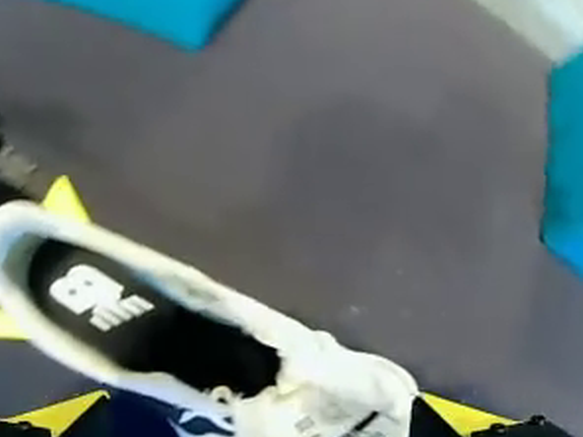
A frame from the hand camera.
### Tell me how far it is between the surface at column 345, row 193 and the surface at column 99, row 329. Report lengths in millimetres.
221 mm or so.

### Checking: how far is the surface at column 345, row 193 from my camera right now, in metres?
Roughly 0.348 m from the viewpoint.

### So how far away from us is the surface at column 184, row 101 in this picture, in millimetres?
The camera is 331 mm from the surface at column 184, row 101.

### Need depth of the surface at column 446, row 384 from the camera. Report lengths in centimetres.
The surface at column 446, row 384 sits about 32.7 cm away.

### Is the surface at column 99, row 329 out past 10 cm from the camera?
yes

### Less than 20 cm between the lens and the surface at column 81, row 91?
no

